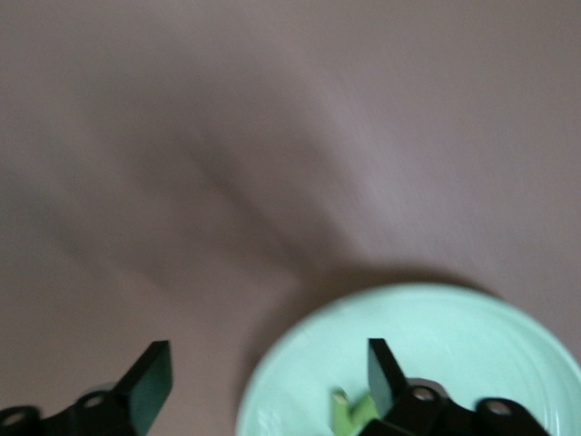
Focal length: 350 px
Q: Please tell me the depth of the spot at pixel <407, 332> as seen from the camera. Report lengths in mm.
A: 203 mm
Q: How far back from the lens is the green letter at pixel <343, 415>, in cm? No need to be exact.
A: 21 cm
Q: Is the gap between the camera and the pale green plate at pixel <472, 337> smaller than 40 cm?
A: Yes
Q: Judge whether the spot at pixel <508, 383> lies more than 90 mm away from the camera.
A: Yes
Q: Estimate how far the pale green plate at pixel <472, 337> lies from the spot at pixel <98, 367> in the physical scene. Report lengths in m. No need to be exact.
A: 0.23 m
